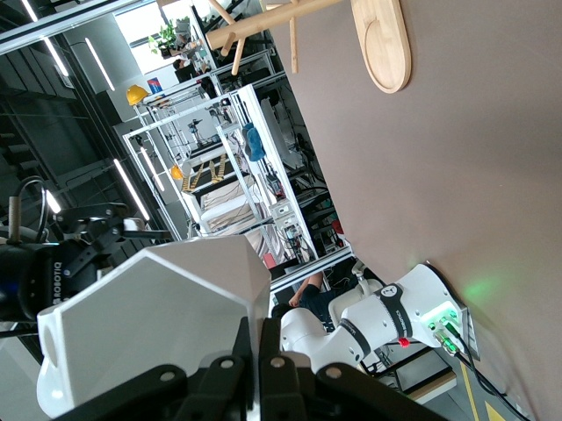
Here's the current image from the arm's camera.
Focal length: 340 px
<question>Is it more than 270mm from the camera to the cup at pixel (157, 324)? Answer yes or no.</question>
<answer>No</answer>
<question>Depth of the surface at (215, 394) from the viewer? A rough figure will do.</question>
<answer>95mm</answer>
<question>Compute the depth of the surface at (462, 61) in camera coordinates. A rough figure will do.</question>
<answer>462mm</answer>
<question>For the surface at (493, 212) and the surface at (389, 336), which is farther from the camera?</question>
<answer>The surface at (389, 336)</answer>
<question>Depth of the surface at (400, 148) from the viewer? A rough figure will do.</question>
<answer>722mm</answer>
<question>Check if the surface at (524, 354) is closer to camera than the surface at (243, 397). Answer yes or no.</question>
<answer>No</answer>
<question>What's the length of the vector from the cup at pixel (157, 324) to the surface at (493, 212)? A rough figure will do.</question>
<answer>534mm</answer>
